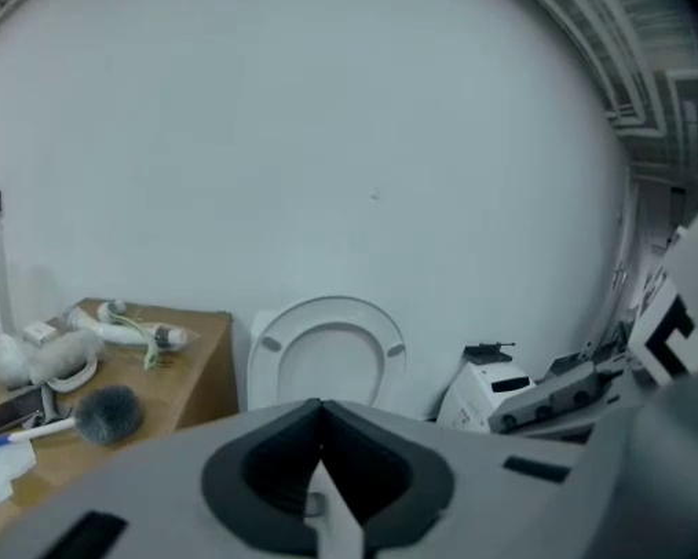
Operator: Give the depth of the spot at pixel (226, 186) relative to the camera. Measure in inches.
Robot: ~18.2 inches
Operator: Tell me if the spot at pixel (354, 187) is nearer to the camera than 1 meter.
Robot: yep
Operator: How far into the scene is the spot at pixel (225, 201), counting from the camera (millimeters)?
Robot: ~471 millimeters
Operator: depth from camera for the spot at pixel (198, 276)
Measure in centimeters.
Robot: ~49.8 centimeters
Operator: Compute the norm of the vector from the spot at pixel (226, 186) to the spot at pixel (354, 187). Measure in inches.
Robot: ~13.3 inches
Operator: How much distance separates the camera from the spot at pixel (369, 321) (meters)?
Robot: ~0.410 meters
